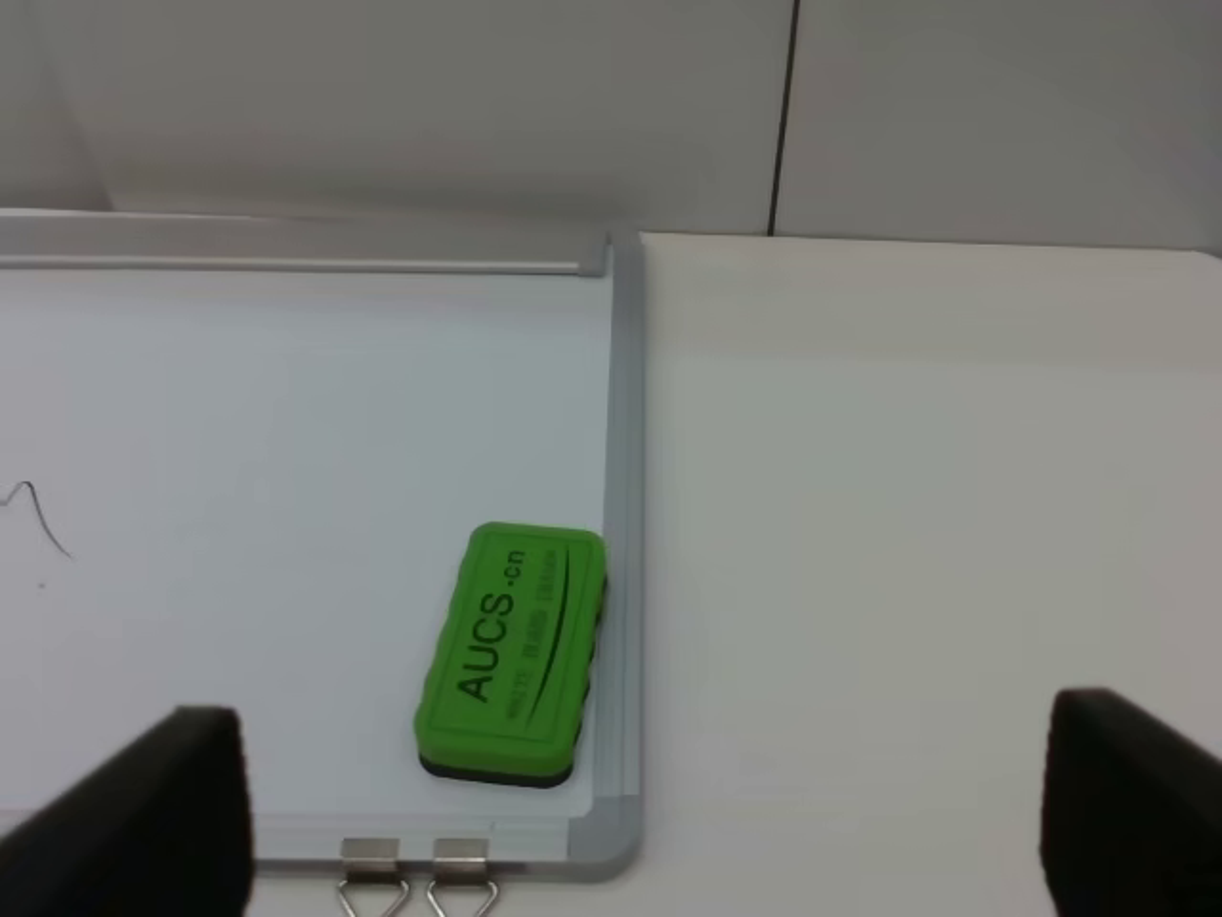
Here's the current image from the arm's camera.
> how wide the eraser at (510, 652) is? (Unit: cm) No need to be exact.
6 centimeters
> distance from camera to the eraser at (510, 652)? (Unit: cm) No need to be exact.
44 centimeters
